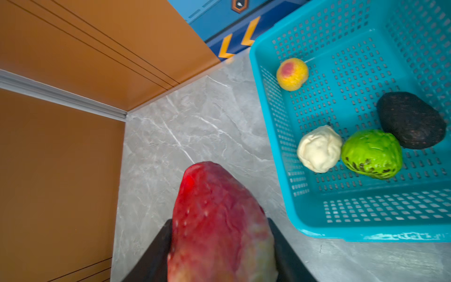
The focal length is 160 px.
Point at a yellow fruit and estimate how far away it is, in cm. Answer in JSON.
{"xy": [292, 74], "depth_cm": 33.1}
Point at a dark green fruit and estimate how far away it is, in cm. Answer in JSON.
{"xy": [371, 154], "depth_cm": 23.0}
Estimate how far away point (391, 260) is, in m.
0.248
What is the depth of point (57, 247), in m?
0.575
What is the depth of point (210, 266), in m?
0.067
